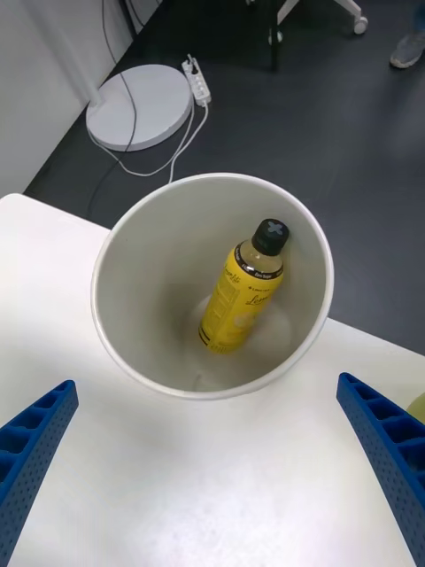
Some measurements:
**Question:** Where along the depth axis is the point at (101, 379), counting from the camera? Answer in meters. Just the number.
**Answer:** 0.51

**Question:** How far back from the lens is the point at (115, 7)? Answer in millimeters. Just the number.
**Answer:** 1799

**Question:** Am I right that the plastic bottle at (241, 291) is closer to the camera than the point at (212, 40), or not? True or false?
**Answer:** true

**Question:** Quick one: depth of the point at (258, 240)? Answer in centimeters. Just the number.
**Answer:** 34

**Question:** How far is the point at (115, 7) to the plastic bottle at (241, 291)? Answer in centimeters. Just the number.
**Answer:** 211

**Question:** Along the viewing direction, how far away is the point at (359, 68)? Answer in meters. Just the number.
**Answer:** 1.61

